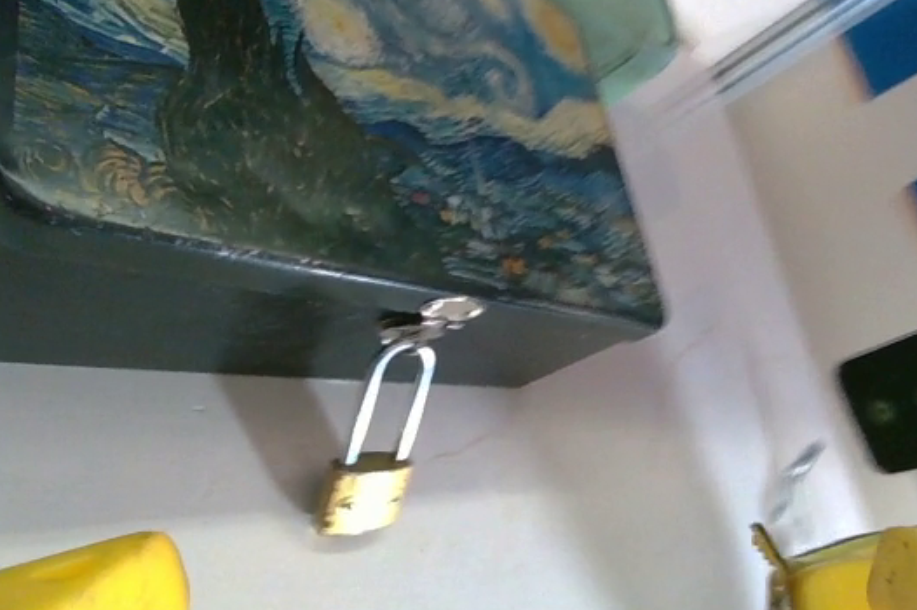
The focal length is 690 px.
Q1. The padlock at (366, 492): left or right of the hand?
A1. Left, judging by the image.

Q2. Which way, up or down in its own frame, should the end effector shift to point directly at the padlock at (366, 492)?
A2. Move the gripper down.

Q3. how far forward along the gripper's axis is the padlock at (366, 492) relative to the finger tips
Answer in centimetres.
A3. I'd say 11.6 centimetres.

